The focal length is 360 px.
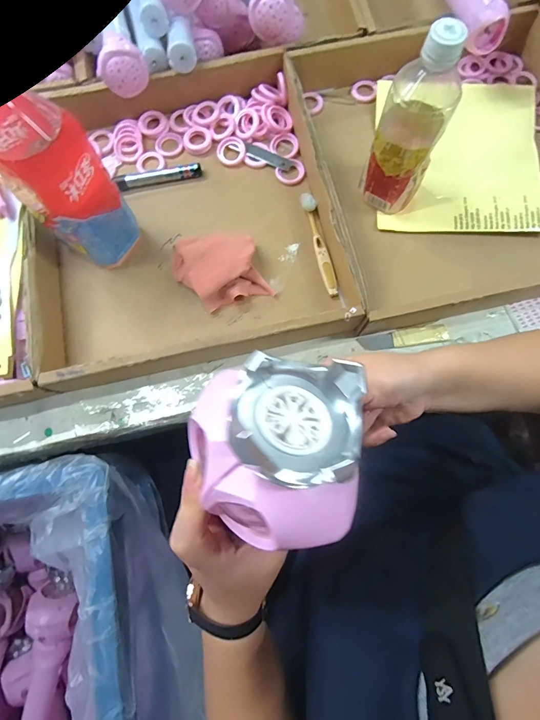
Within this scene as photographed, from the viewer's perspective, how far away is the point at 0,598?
1.859ft

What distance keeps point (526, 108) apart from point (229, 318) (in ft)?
1.60

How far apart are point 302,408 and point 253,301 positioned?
273 mm

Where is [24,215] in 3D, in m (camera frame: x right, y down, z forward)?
(-0.276, -0.163, 0.410)

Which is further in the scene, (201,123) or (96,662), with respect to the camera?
(201,123)

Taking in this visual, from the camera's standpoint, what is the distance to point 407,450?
426 millimetres

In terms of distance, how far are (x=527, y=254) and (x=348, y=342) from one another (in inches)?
9.42

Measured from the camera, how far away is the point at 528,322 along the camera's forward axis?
0.43m

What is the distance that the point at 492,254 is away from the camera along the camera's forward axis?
1.412ft

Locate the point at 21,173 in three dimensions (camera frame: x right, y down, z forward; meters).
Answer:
(-0.209, -0.157, 0.306)

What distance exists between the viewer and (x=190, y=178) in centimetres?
47.4

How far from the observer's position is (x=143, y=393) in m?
0.42

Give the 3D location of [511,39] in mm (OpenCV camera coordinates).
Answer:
(333, -443, 502)

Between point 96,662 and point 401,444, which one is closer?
point 96,662

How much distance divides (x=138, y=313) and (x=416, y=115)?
38.2cm

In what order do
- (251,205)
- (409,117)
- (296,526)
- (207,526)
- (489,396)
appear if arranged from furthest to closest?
1. (251,205)
2. (409,117)
3. (489,396)
4. (207,526)
5. (296,526)

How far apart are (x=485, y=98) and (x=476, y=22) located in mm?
89

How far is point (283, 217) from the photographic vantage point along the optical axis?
463 millimetres

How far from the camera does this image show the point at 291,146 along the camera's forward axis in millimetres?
485

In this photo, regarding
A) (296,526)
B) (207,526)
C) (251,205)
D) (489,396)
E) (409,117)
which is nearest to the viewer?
(296,526)

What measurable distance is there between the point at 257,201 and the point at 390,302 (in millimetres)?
213

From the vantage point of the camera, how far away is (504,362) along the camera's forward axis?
11.90 inches

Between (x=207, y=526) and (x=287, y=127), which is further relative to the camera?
(x=287, y=127)
